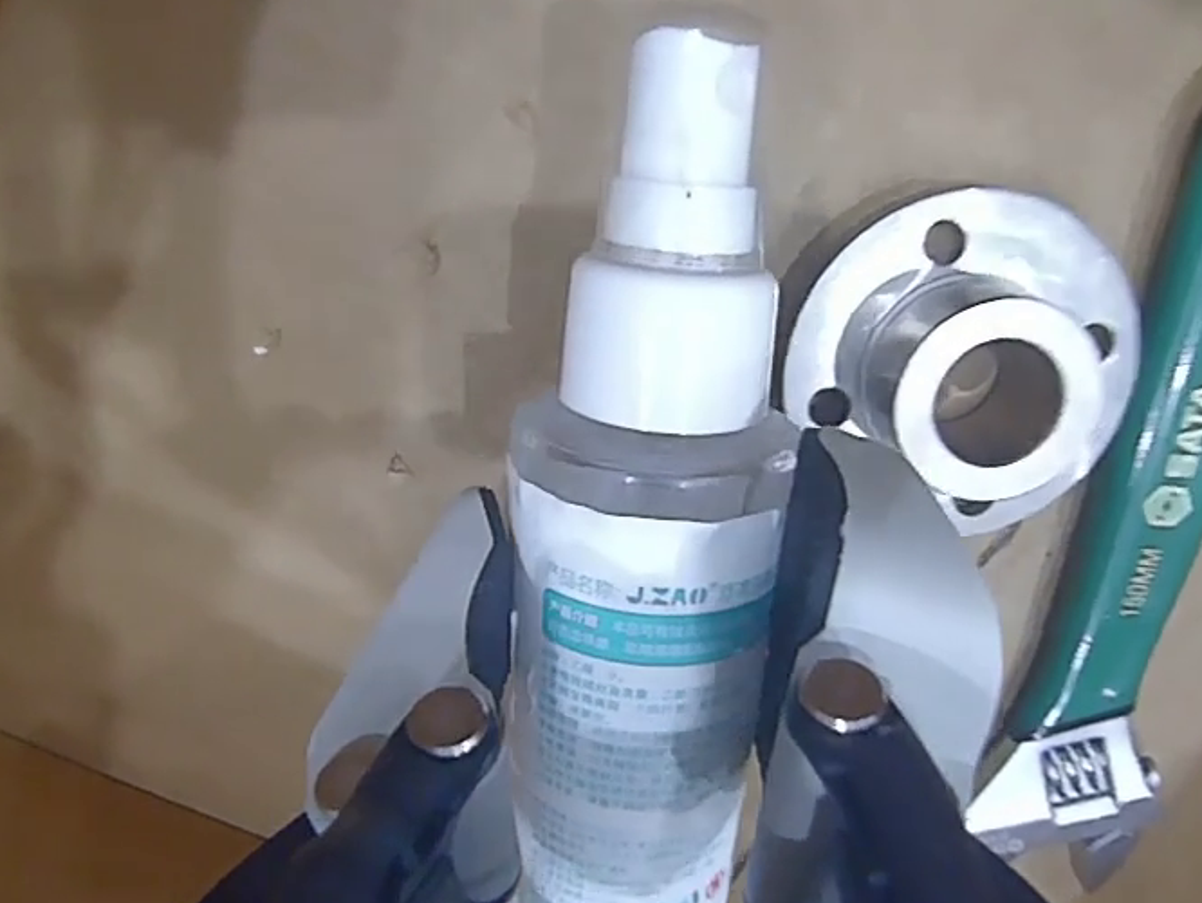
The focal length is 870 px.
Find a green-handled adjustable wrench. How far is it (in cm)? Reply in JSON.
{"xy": [1067, 772], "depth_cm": 15.7}
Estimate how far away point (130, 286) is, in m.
0.14
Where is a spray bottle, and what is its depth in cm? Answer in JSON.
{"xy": [650, 474], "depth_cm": 10.0}
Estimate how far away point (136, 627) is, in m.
0.16
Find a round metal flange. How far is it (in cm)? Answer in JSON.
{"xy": [970, 327], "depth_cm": 11.9}
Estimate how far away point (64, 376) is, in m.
0.14
